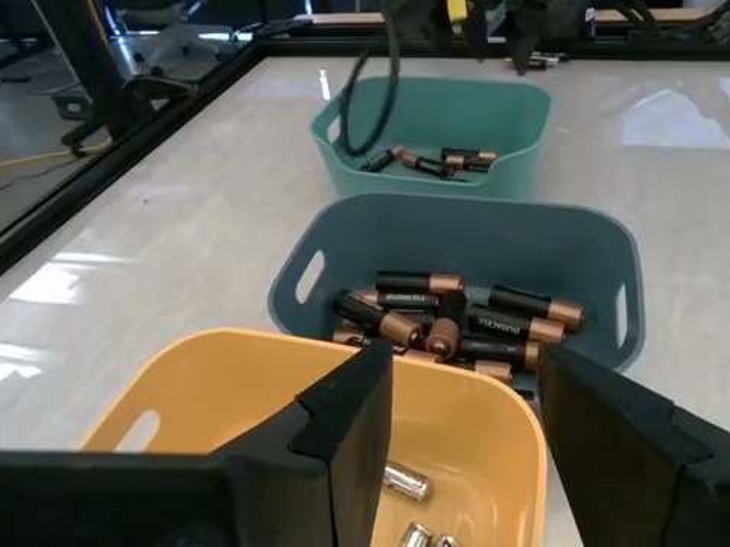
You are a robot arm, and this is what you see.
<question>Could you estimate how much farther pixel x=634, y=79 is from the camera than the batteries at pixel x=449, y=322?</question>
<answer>0.218 meters</answer>
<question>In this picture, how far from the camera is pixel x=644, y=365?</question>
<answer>0.234 meters</answer>
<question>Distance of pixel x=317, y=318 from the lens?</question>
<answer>0.256 meters</answer>
